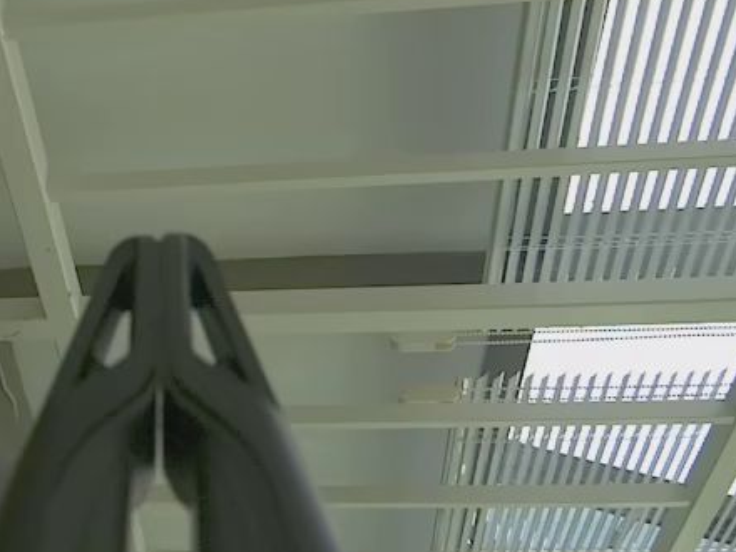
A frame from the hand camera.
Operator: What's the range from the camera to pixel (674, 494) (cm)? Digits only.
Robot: 129.8
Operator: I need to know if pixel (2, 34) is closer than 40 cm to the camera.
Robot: No
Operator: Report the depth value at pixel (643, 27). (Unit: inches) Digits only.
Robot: 40.1
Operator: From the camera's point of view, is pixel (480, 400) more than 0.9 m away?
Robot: Yes
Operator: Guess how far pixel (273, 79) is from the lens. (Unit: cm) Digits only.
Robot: 105.7
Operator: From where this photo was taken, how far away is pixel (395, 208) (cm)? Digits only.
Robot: 123.0
